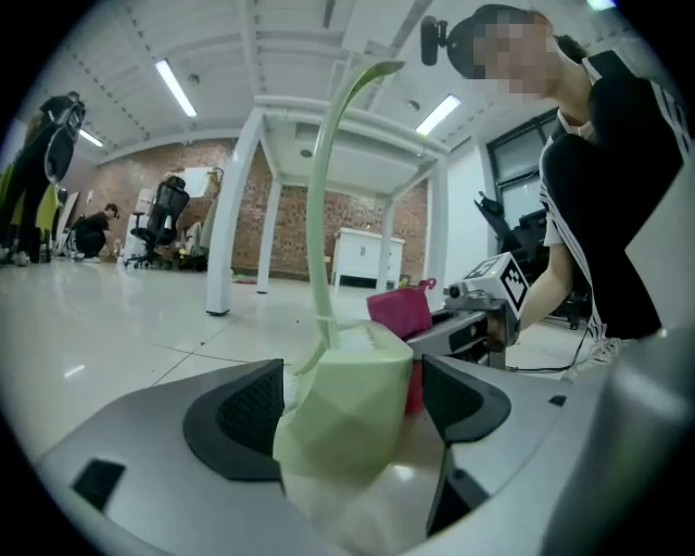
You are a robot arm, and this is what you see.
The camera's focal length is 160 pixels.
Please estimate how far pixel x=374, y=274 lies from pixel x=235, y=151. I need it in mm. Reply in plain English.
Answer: A straight line from pixel x=374, y=274 to pixel x=235, y=151 would be 2165 mm long.
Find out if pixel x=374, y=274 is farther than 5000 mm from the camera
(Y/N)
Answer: N
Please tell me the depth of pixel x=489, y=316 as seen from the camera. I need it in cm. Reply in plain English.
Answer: Seen from the camera, pixel x=489, y=316 lies at a depth of 16 cm.
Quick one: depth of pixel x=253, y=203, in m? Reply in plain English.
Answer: Looking through the camera, pixel x=253, y=203 is about 2.25 m away.
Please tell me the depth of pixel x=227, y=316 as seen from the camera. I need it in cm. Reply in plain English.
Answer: The z-distance from the camera to pixel x=227, y=316 is 40 cm.
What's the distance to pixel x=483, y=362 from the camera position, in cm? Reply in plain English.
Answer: From the viewpoint of this photo, pixel x=483, y=362 is 16 cm away.
